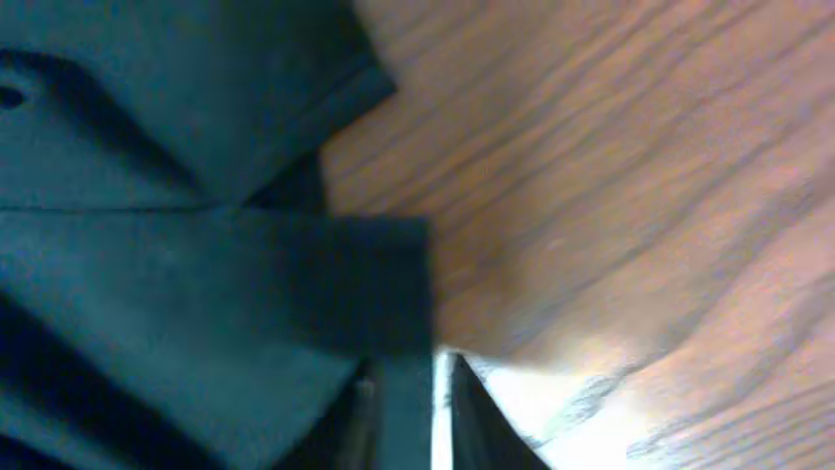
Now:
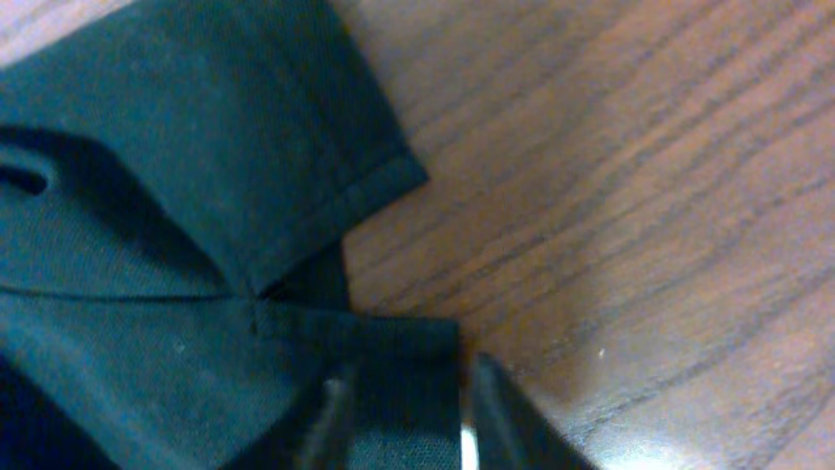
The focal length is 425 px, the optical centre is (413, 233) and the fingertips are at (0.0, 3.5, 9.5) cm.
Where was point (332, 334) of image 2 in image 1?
[310, 236]
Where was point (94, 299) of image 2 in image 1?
[84, 211]
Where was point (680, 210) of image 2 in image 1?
[621, 111]
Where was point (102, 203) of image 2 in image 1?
[84, 117]
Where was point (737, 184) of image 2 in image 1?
[670, 85]
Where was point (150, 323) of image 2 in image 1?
[139, 232]
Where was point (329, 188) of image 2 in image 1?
[305, 100]
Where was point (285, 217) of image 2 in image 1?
[264, 129]
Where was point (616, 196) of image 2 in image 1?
[566, 100]
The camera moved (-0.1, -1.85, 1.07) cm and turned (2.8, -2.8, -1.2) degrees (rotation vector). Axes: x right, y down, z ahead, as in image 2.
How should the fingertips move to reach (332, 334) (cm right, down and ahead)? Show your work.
Match in image 1: (310, 236)
Lens distortion: small
Corrected for the turn = (310, 236) rotated by (-2.8, 2.8, 1.2) degrees = (331, 255)
Disparity in y = 255 - 334 = -79 px
Pixels from centre = 255 - 233 = 22 px
Depth = (focal length × move down - pixels from centre × move ahead) / disparity = (425 × (-1.85) - 22 × 1.07) / (-79) = (-786.25 - 23.54) / (-79) = -809.79 / (-79) = 10.3 cm
Right of the camera = (x - centre x) × depth / focal length = (332 - 413) × 10.3 / 425 = -2.0 cm
Down from the camera = (y - centre y) × depth / focal length = (334 - 233) × 10.3 / 425 = 2.4 cm
From the fingertips = (right, down, depth) - fingertips = (-2.0, 2.4, 10.3) - (0.0, 3.5, 9.5) = (-2.0, -1.1, 0.8) cm
Between the fingers? maybe
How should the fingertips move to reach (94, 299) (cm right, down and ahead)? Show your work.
Match in image 1: (84, 211)
Lens distortion: small
Corrected for the turn = (84, 211) rotated by (-2.8, 2.8, 1.2) degrees = (117, 226)
Disparity in y = 226 - 299 = -73 px
Pixels from centre = 226 - 233 = -7 px
Depth = (focal length × move down - pixels from centre × move ahead) / disparity = (425 × (-1.85) - (-7) × 1.07) / (-73) = (-786.25 - (-7.49)) / (-73) = -778.76 / (-73) = 10.7 cm
Right of the camera = (x - centre x) × depth / focal length = (94 - 413) × 10.7 / 425 = -8.0 cm
Down from the camera = (y - centre y) × depth / focal length = (299 - 233) × 10.7 / 425 = 1.7 cm
From the fingertips = (right, down, depth) - fingertips = (-8.0, 1.7, 10.7) - (0.0, 3.5, 9.5) = (-8.0, -1.8, 1.2) cm
Between the fingers? no
